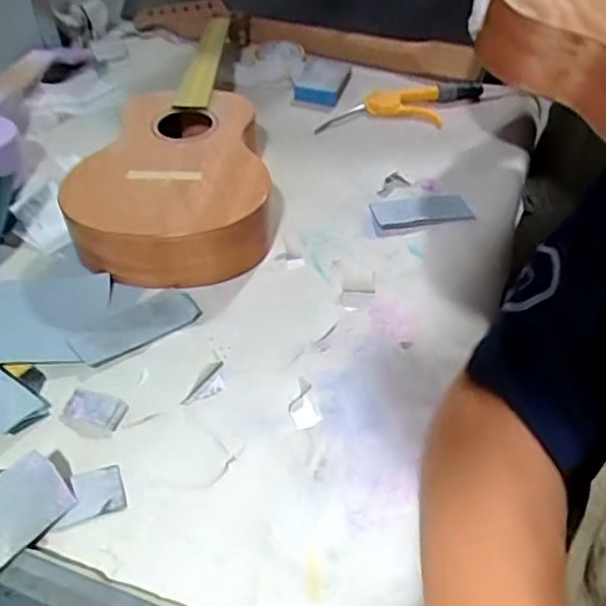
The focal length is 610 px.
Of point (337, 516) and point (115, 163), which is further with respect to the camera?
point (115, 163)

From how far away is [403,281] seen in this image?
2.233 feet

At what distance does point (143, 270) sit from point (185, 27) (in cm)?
61.6

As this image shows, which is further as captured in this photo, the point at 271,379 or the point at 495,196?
the point at 495,196

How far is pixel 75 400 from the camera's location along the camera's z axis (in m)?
0.578

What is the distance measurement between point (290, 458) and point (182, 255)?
0.248 m

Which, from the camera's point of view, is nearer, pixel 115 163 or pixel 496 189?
pixel 115 163

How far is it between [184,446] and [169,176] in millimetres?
308

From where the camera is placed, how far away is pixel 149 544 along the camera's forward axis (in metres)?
0.482

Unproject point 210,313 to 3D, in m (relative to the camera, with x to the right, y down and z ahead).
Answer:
(-0.098, 0.011, 0.650)

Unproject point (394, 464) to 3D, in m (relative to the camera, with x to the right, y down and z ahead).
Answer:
(0.079, 0.140, 0.528)

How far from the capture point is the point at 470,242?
2.388 feet

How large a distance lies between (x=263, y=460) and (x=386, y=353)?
0.556 ft

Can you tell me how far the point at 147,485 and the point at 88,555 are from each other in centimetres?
7.0

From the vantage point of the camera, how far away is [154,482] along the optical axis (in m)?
0.521

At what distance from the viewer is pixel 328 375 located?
0.600 m

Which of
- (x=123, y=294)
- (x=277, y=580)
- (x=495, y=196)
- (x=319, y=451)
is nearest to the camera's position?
(x=277, y=580)

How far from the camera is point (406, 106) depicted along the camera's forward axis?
0.886m

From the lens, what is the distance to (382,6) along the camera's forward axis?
0.975m

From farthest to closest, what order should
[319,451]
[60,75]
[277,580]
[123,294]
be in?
[60,75], [123,294], [319,451], [277,580]

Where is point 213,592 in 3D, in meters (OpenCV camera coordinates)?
(-0.067, 0.217, 0.456)

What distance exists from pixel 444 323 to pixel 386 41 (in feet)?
1.536

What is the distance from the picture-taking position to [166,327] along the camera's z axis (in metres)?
0.634
